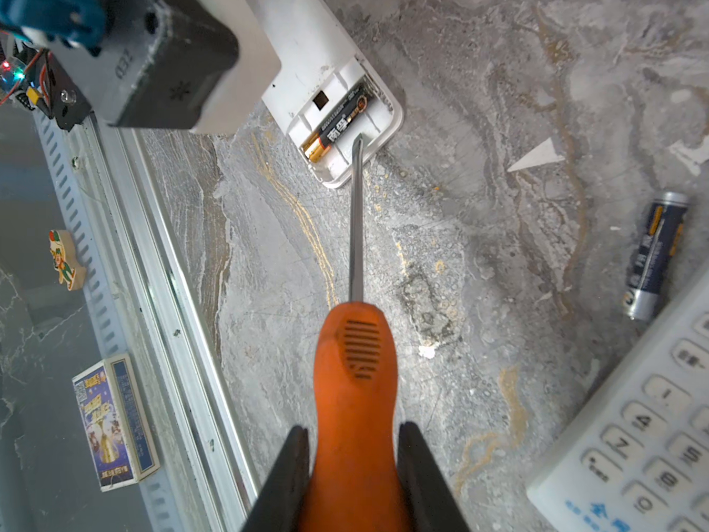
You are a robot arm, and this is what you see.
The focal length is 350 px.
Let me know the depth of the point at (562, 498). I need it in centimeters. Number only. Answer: 13.2
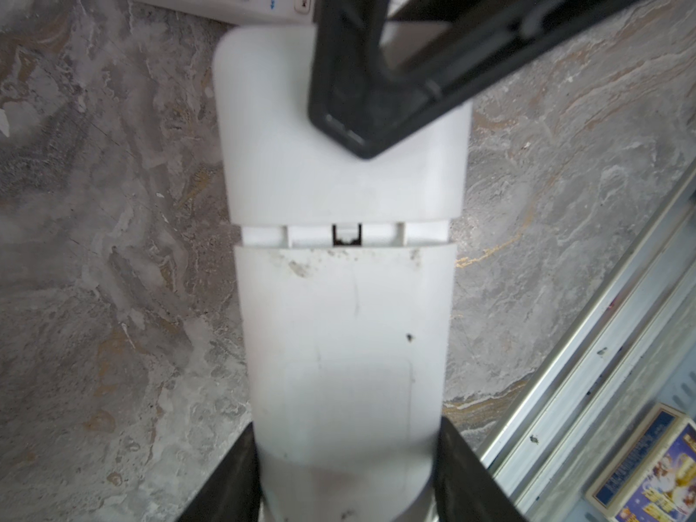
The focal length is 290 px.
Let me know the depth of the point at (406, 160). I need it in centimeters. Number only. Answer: 6.3
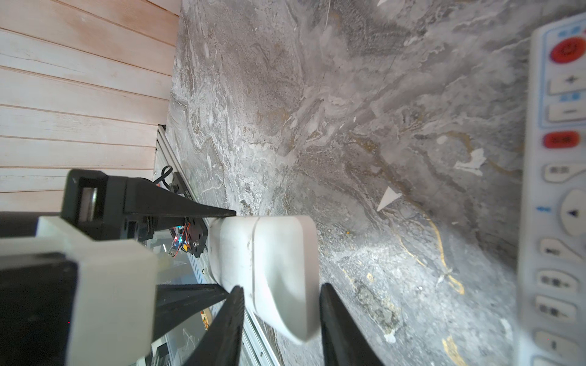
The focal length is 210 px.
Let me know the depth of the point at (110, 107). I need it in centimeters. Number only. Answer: 53.2
